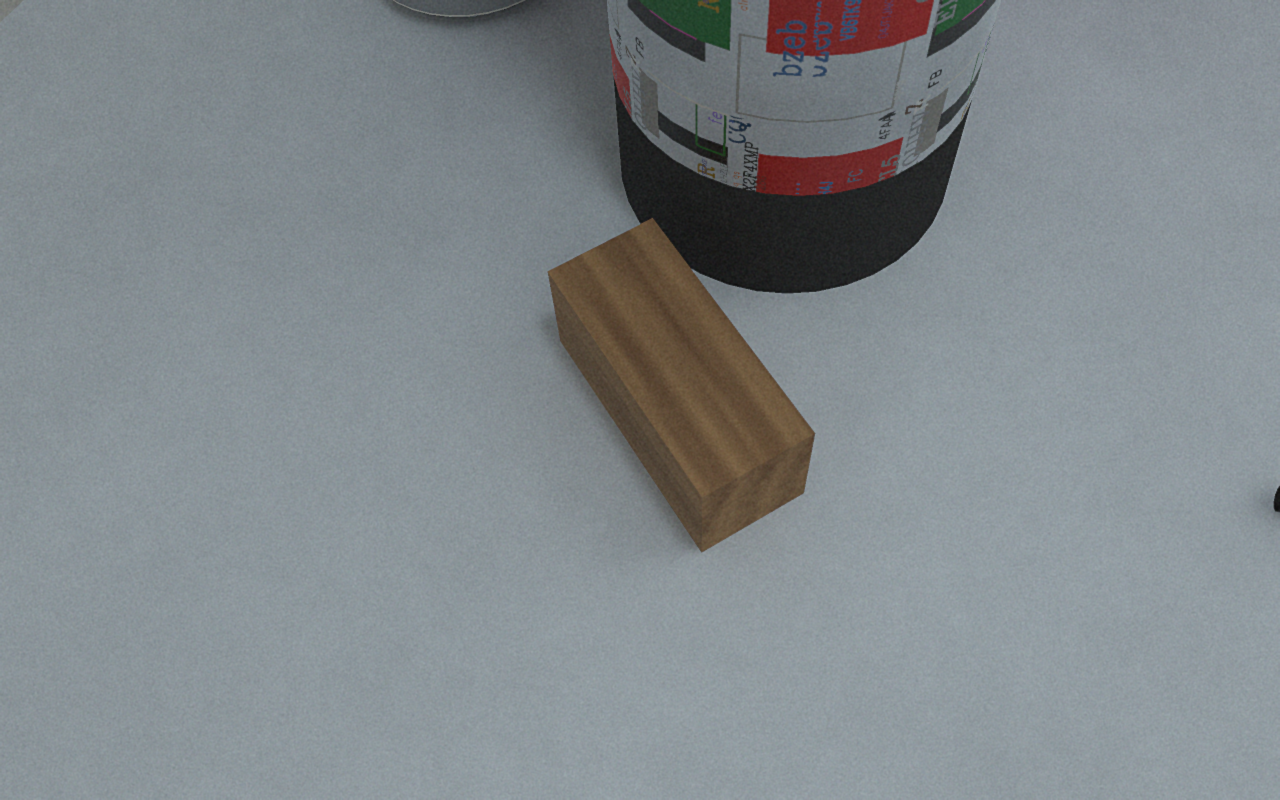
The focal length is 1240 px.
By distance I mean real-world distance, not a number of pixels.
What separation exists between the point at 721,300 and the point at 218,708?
0.152m

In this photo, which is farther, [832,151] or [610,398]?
[610,398]

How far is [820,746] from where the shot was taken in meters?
0.259

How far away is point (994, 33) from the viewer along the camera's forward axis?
0.352 metres

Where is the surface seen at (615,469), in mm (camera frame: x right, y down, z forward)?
(-6, 16, 291)

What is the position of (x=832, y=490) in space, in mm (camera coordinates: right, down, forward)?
(45, 21, 286)

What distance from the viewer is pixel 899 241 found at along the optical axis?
308mm

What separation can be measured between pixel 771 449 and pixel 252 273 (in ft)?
0.492

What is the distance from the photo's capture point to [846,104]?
252mm

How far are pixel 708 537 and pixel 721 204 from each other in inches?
3.04

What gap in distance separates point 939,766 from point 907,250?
129mm

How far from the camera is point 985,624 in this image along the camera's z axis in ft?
0.885

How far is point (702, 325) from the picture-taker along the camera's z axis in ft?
0.896

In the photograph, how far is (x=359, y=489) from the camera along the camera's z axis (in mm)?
291

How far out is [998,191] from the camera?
0.325 metres

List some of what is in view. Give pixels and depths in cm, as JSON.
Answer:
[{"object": "block", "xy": [681, 384], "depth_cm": 26.6}]

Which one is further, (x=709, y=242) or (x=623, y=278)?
(x=709, y=242)
